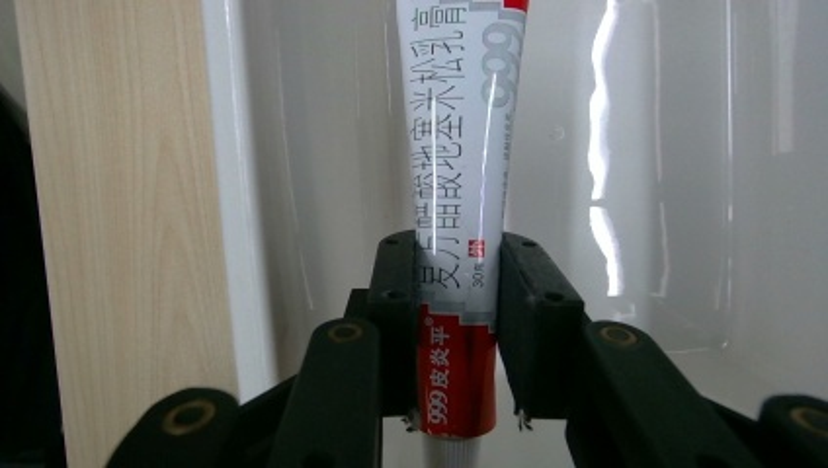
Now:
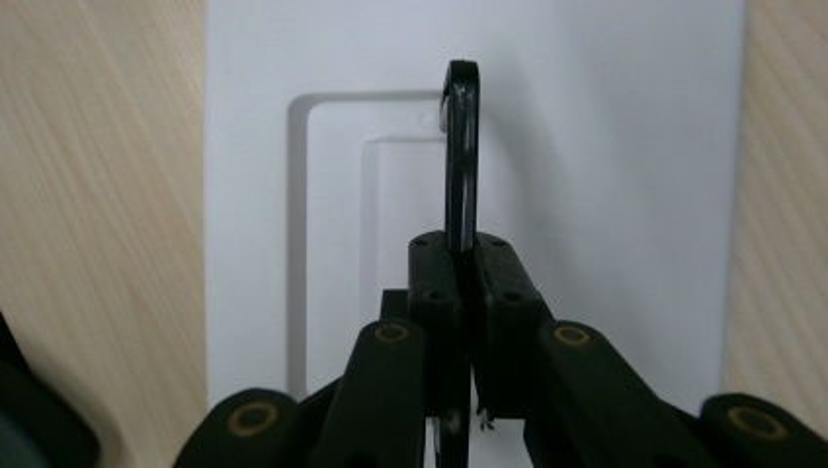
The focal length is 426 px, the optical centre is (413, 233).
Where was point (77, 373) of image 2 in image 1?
out of view
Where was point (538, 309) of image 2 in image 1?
on the gripper
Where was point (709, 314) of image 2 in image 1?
out of view
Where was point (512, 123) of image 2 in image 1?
out of view
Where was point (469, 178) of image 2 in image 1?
moved
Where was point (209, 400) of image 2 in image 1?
out of view
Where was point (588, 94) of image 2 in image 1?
out of view
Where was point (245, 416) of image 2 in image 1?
on the gripper
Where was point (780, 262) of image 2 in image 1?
out of view
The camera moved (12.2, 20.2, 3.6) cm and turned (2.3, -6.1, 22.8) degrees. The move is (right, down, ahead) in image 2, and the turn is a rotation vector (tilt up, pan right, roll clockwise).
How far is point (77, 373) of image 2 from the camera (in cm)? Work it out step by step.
Same point in image 1: out of view, so can't triangulate
Depth by eye ≈ 19.6 cm
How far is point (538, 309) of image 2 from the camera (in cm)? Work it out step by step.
Same point in image 1: it moves with the camera, so can't triangulate
Depth by eye ≈ 7.4 cm
